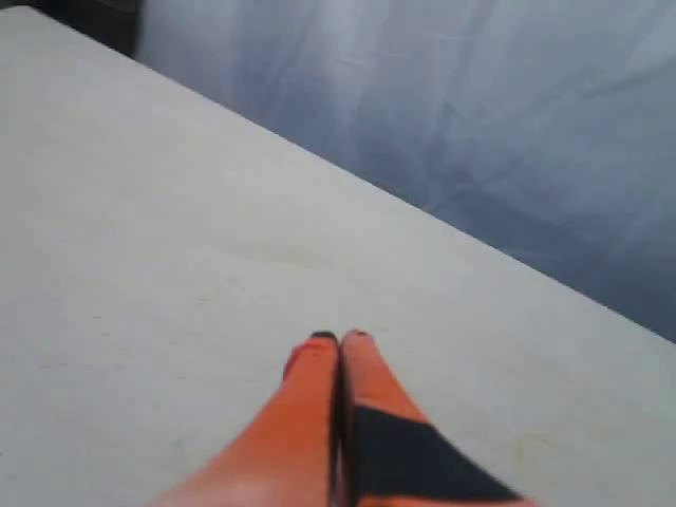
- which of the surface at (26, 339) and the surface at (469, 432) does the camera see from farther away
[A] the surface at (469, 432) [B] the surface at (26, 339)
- A
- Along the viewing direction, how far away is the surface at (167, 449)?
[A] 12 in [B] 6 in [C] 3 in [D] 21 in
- A
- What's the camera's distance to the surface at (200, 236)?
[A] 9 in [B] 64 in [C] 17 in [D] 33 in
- C
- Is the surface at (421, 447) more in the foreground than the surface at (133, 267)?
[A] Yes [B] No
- A
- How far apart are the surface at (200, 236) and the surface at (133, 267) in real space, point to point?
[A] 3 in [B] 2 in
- A
